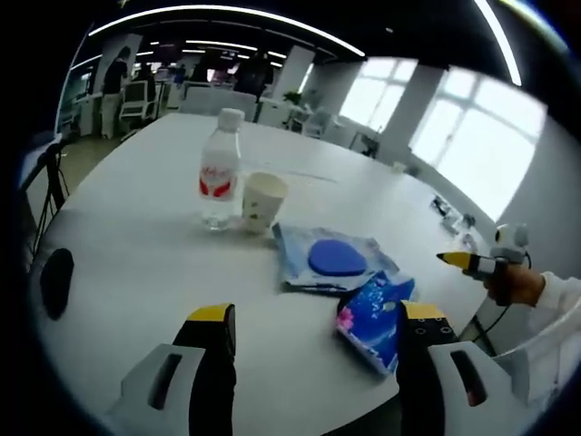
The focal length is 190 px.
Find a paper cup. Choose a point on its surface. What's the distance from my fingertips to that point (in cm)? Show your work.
Where the fingertips would meet: at (305, 298), depth ~ 12.4 cm
Paper cup: at (259, 200), depth ~ 26.1 cm
Forward = object depth - fingertip depth = 26.1 - 12.4 = 13.7 cm
Right of the fingertips ~ -6.8 cm
Down from the fingertips ~ -8.3 cm
Distance = sqrt(forward**2 + right**2 + down**2) = sqrt(13.7**2 + (-6.8)**2 + (-8.3)**2) = 17.4 cm
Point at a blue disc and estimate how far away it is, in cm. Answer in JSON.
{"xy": [333, 258], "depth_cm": 31.0}
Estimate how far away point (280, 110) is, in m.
2.76
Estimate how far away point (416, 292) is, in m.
0.34
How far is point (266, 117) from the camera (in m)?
2.70
